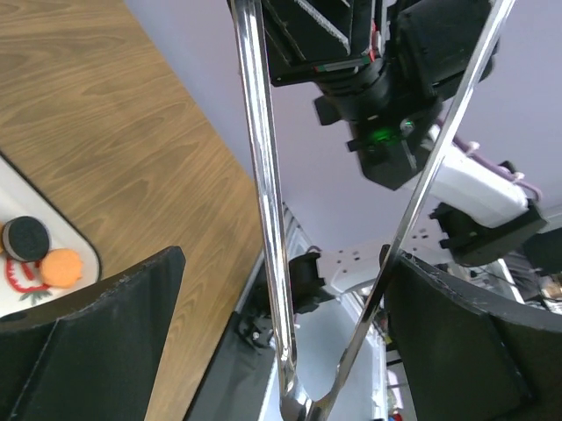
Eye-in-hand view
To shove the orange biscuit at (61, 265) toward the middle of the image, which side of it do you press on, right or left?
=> left
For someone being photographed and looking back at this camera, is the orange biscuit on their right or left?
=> right
